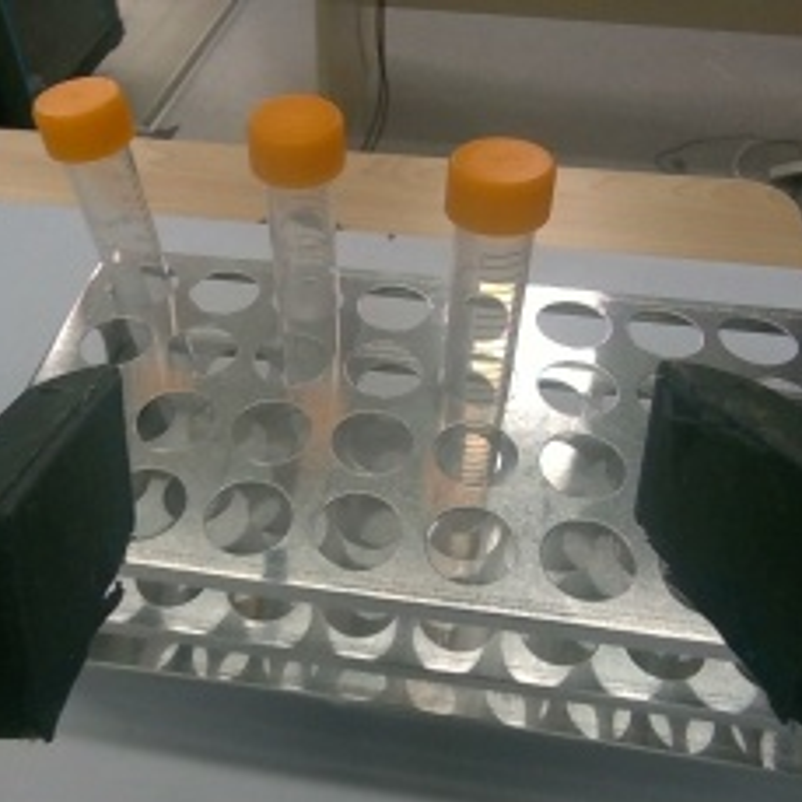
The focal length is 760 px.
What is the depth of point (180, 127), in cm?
174.9
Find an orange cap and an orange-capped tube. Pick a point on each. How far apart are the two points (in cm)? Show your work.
Orange cap: at (499, 169), depth ≈ 14.5 cm
Orange-capped tube: at (292, 131), depth ≈ 15.7 cm
Gap across the image ≈ 4.2 cm
Depth gap = 15.7 - 14.5 = 1.2 cm
Distance = √(gap across the image² + depth gap²) = √(4.2² + 1.2²) = 4.4 cm
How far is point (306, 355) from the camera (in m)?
0.193
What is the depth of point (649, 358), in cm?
18.9
